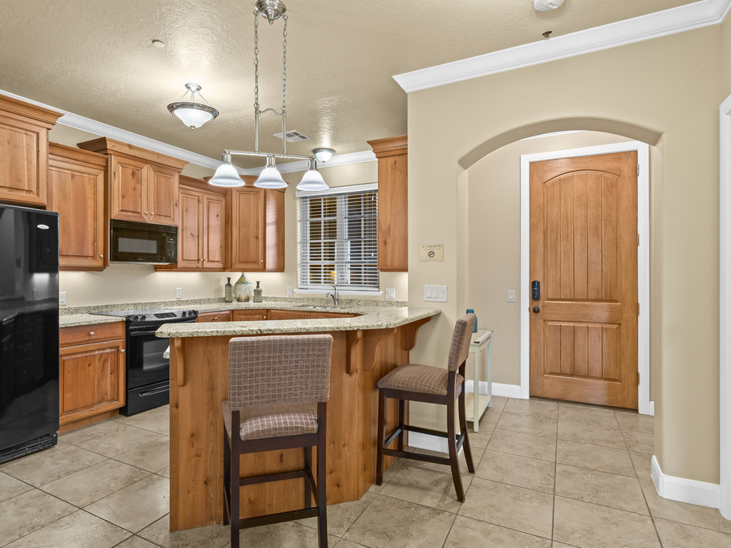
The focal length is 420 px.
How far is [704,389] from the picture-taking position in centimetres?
231

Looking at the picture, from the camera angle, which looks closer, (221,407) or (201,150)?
(221,407)

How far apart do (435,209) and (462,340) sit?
1.09 m

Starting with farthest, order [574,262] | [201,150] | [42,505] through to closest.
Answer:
1. [201,150]
2. [574,262]
3. [42,505]

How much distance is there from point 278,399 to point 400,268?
2152 millimetres

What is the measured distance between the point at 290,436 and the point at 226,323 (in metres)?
0.66

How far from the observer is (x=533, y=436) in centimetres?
329

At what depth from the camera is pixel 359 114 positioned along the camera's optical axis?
3.81 m

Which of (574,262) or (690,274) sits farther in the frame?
(574,262)

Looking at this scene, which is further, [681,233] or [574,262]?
[574,262]

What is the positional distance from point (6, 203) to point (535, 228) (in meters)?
4.50

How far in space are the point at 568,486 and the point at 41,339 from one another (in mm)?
3675

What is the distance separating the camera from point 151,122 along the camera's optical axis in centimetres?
397

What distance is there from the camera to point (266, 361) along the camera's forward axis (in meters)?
1.65

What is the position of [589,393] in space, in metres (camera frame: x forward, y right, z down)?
(4.06, 2.15, 1.15)

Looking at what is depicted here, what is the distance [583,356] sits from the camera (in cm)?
407

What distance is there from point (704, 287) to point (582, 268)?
178cm

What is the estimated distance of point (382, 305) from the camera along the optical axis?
490 cm

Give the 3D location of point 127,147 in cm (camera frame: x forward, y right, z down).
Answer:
(394, -228, -121)

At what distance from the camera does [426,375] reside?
8.18 feet

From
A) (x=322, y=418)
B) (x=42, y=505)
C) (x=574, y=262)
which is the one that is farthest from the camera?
(x=574, y=262)

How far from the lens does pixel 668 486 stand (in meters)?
2.38

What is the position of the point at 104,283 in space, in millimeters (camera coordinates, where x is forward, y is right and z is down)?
(4155, -2639, 98)
